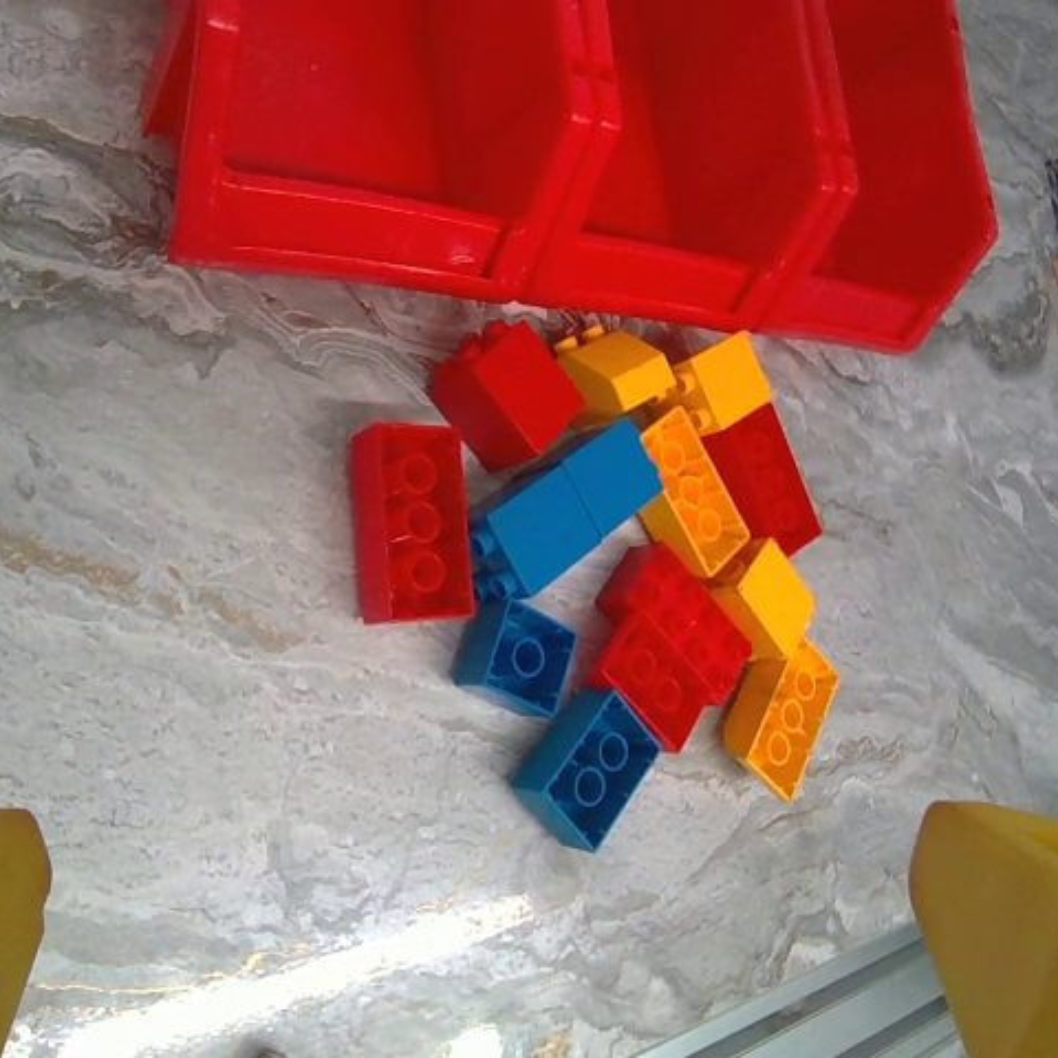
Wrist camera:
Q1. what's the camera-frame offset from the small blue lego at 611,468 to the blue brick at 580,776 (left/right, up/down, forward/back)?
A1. Left: 1 centimeter, down: 11 centimeters, back: 1 centimeter.

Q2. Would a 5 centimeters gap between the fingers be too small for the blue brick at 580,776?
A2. No.

